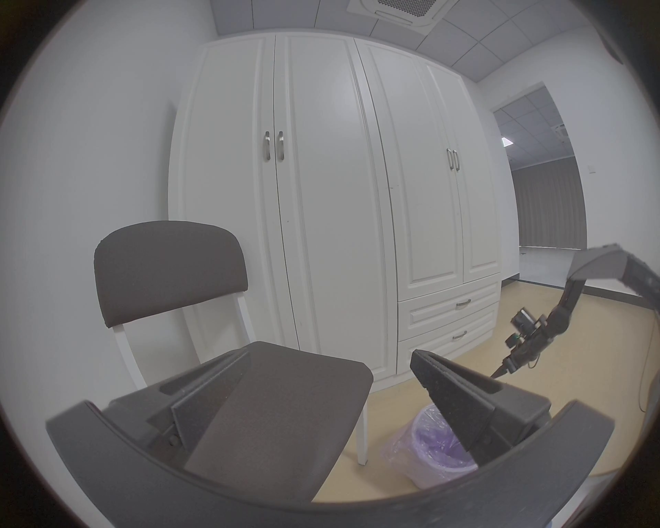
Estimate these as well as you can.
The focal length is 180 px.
The depth at the surface at (388, 139) is 59.8 centimeters.
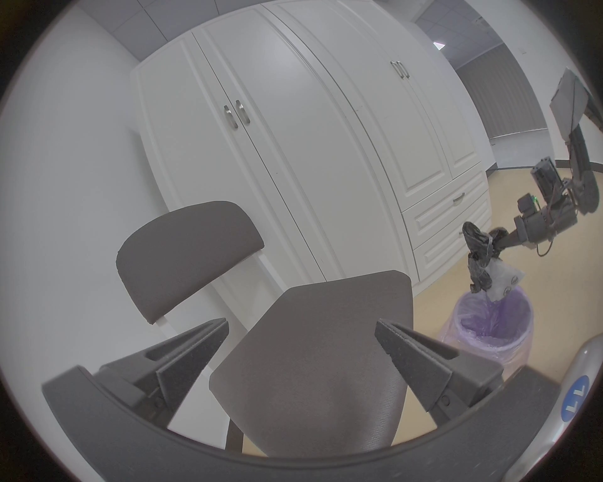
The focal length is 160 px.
The depth at the surface at (393, 264) is 63.7 centimeters.
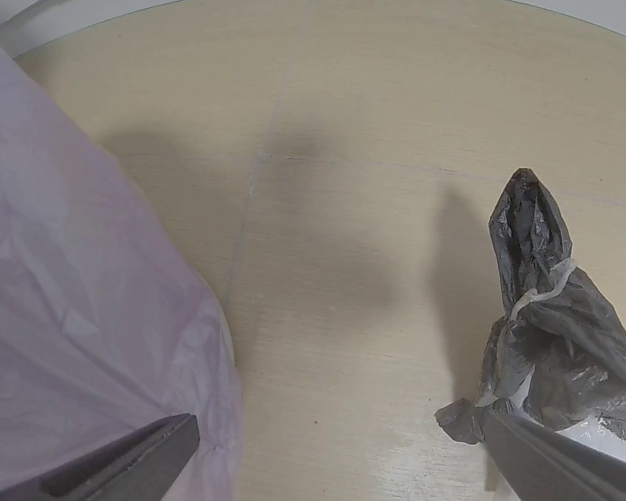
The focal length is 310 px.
The depth at the surface at (290, 200) is 24.2 centimeters.
